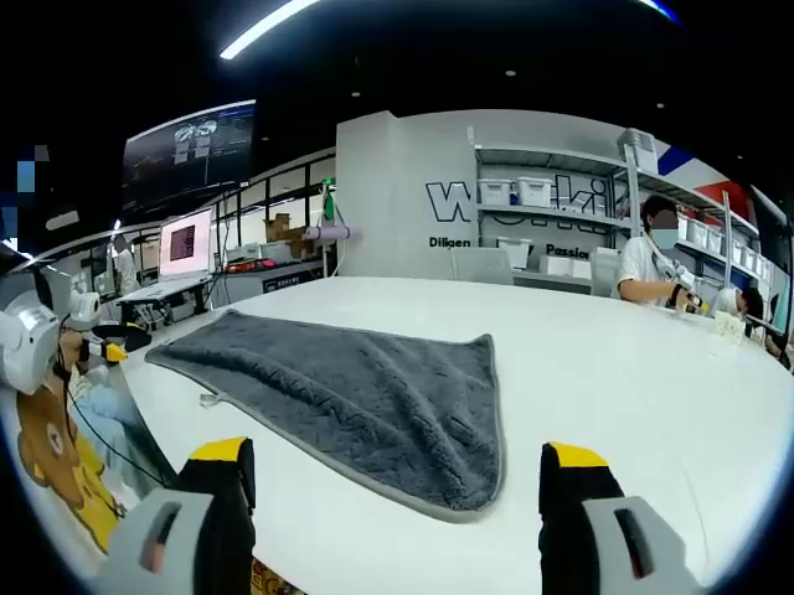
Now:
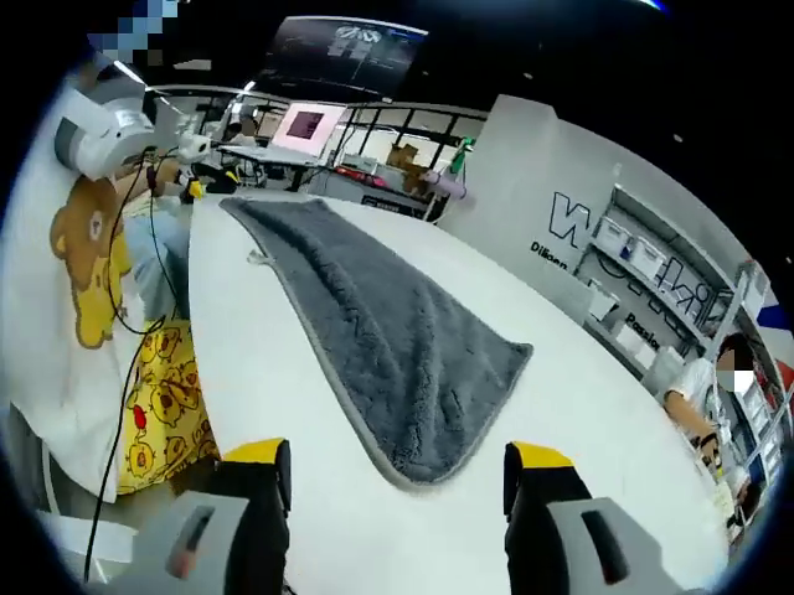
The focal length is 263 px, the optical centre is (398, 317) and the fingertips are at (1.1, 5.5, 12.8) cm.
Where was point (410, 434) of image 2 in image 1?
[447, 477]
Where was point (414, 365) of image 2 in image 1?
[406, 416]
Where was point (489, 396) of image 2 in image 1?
[483, 400]
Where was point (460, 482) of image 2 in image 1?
[512, 483]
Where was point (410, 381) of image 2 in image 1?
[413, 433]
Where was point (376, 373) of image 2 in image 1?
[382, 446]
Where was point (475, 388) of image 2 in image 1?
[468, 402]
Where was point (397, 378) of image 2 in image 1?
[401, 438]
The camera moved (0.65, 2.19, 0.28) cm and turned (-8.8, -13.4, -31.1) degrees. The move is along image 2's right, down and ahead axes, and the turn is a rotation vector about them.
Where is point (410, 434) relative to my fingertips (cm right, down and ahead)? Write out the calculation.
Same point in image 1: (447, 477)
Lens distortion: too large to triangulate
Depth ≈ 18.4 cm
Right of the camera ≈ 0.9 cm
Down from the camera ≈ 8.8 cm
From the fingertips = (right, down, depth) − fingertips = (0.9, 8.8, 18.4) − (1.1, 5.5, 12.8) = (-0.2, 3.3, 5.6) cm
Between the fingers? no
